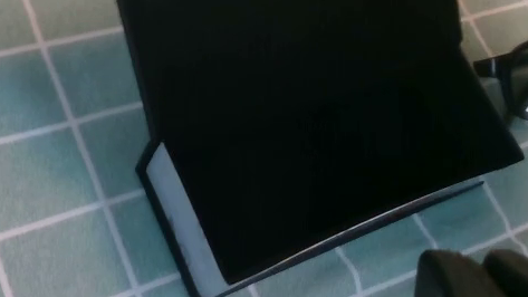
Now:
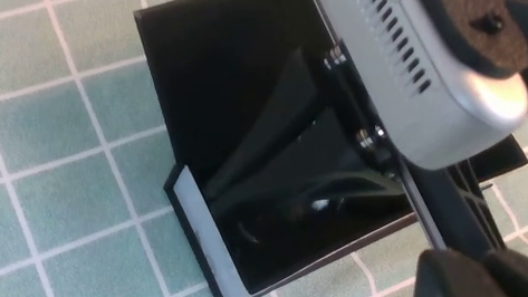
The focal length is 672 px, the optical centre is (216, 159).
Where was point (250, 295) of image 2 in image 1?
[227, 288]
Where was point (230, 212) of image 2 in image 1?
[209, 197]
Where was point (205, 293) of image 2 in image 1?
[178, 284]
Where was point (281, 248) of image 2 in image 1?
[263, 235]
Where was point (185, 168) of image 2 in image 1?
[161, 145]
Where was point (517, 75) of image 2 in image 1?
moved
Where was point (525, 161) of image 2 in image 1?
[520, 157]
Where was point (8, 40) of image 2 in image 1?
out of view
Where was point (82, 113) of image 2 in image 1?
[47, 84]
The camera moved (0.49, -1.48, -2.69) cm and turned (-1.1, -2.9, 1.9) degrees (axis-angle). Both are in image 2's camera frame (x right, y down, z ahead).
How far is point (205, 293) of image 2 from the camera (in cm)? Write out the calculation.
Same point in image 1: (178, 284)
Lens distortion: small
Without the rotation = (178, 284) rotated by (1.1, 2.9, -1.9) degrees = (216, 271)
Parallax in y = 271 - 293 = -22 px
Pixels from centre = 271 - 159 = 112 px
Depth = (focal length × move down - pixels from centre × move ahead) / parallax = (672 × (-1.48) - 112 × (-2.69)) / (-22) = (-994.56 - (-301.28)) / (-22) = -693.28 / (-22) = 31.5 cm
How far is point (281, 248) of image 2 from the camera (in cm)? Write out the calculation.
Same point in image 1: (263, 235)
Lens distortion: small
Without the rotation = (263, 235) rotated by (1.1, 2.9, -1.9) degrees = (299, 220)
Parallax in y = 220 - 248 = -28 px
Pixels from centre = 220 - 159 = 61 px
Depth = (focal length × move down - pixels from centre × move ahead) / parallax = (672 × (-1.48) - 61 × (-2.69)) / (-28) = (-994.56 - (-164.09)) / (-28) = -830.47 / (-28) = 29.7 cm
